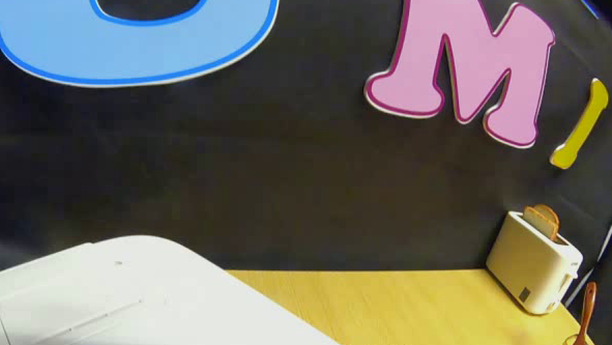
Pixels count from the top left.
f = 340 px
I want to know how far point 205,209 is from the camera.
Approximately 0.413 metres.
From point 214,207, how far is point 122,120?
About 0.175 metres.
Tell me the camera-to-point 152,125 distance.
The depth is 0.328 metres.
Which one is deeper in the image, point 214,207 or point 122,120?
I'd go with point 214,207.
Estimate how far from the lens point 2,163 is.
About 0.278 metres from the camera.
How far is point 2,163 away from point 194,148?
It's about 0.242 metres.
